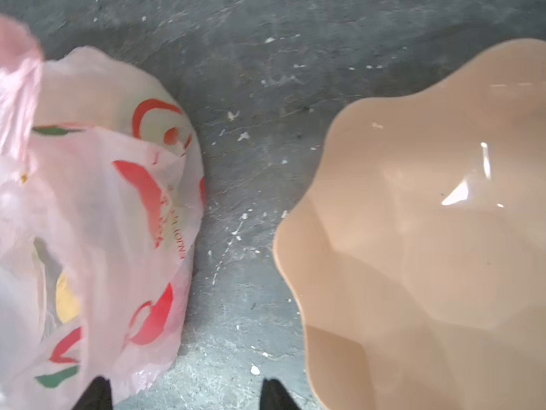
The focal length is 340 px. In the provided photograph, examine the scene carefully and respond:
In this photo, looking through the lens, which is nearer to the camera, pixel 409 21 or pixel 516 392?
pixel 516 392

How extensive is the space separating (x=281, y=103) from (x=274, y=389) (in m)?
0.27

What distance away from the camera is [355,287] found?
28.4 cm

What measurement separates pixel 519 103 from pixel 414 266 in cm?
12.0

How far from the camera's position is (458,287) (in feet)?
0.95

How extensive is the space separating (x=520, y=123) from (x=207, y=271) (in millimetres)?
255

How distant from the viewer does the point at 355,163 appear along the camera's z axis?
0.27 m

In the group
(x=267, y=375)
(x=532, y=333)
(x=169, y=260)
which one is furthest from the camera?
(x=267, y=375)

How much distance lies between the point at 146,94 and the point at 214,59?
0.09 m

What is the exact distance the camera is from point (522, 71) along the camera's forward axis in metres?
0.25

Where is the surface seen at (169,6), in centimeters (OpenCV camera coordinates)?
(-11.7, -20.8, 35.9)

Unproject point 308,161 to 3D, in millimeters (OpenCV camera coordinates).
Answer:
(28, -36, 320)

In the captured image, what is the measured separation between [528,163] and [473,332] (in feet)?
0.38

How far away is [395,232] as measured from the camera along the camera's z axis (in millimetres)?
296

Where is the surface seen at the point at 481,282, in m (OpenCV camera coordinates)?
(0.144, 0.052, 0.289)

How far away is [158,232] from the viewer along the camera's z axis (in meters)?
0.23

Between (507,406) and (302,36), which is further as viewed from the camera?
(302,36)

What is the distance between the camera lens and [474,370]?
0.28m

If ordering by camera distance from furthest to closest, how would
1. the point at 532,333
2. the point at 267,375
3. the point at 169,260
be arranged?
the point at 267,375, the point at 532,333, the point at 169,260

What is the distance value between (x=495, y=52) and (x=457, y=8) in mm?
95

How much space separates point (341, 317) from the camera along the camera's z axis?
10.71 inches

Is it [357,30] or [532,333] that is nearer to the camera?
[532,333]

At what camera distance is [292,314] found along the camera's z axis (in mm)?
311
